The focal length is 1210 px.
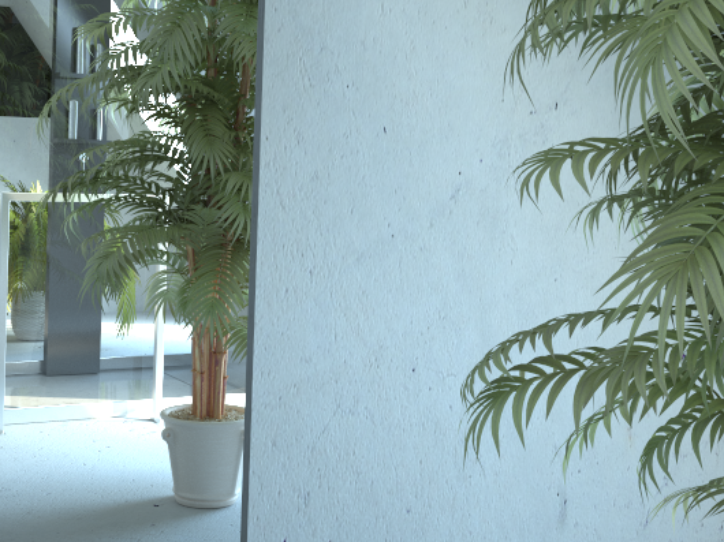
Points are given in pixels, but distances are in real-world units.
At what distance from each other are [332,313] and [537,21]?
38.1 inches

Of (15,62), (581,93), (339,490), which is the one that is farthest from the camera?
(581,93)

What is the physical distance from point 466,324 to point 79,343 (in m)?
0.87

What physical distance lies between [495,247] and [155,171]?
81 cm

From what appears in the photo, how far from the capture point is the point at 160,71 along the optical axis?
7.53 ft

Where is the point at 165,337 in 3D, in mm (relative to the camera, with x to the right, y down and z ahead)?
(-382, 130, 2355)

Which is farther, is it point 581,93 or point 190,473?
point 581,93

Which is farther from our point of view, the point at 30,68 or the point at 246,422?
the point at 246,422

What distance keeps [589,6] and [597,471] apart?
1638 millimetres

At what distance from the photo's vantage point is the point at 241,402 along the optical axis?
8.04 ft

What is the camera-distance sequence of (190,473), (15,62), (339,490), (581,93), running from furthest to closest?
(581,93), (339,490), (190,473), (15,62)

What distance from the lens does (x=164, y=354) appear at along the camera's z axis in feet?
7.73

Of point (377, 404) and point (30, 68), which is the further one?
point (377, 404)

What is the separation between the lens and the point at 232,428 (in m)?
2.45

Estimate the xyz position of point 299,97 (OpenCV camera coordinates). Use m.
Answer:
(-0.13, -0.35, 2.43)

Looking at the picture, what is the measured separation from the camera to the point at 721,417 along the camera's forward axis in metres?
1.74

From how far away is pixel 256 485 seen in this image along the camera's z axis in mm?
2467

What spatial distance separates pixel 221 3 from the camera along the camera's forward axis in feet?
7.69

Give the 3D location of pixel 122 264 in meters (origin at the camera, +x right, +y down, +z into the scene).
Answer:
(-0.46, -0.01, 2.29)

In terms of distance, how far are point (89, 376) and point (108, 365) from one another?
1.6 inches

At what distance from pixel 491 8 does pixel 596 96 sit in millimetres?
354

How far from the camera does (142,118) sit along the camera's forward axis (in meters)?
2.29

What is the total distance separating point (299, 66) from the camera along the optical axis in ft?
7.96
